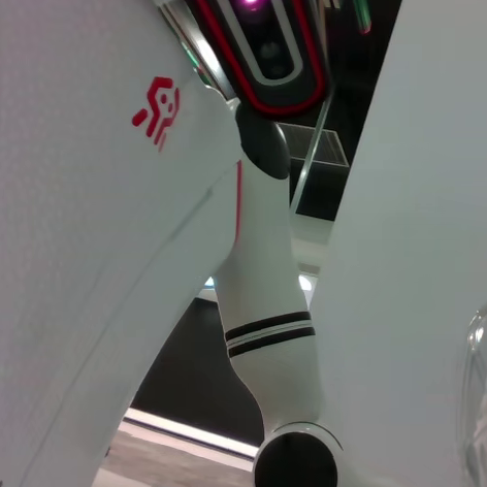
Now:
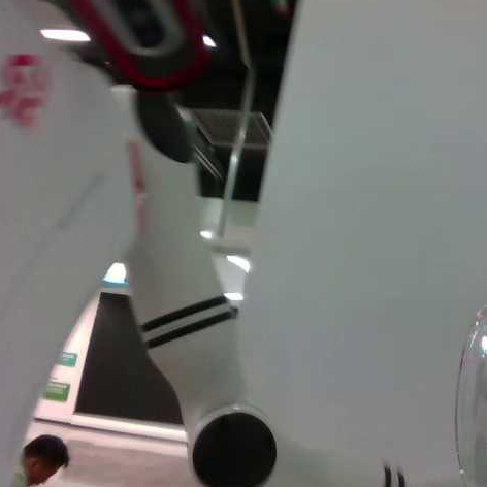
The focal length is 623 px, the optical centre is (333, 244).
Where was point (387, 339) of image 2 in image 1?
[450, 372]
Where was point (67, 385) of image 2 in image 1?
hidden
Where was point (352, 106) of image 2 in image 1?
[435, 136]
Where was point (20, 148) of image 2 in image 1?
[151, 162]
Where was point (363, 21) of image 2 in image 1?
[455, 53]
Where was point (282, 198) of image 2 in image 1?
[357, 220]
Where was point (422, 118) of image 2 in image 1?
out of view
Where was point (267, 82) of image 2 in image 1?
[344, 101]
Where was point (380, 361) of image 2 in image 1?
[440, 393]
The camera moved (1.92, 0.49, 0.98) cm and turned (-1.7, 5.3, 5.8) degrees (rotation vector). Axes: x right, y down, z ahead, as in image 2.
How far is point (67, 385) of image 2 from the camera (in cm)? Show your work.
Match in image 1: hidden, so can't triangulate
Estimated depth: about 481.3 cm
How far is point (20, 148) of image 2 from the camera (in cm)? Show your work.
Match in image 1: (151, 162)
Lens distortion: small
Without the rotation = (151, 162) rotated by (1.7, -5.3, -5.8) degrees = (77, 163)
Shift in x = 77 - 20 = 57 px
Pixels from centre = 77 - 333 = -256 px
Depth = (focal length * move right - pixels from centre * move ahead) / shift = (623 * 1.92 - (-256) * 0.98) / 57 = (1196.16 - (-250.88)) / 57 = 1447.04 / 57 = 25.4 cm
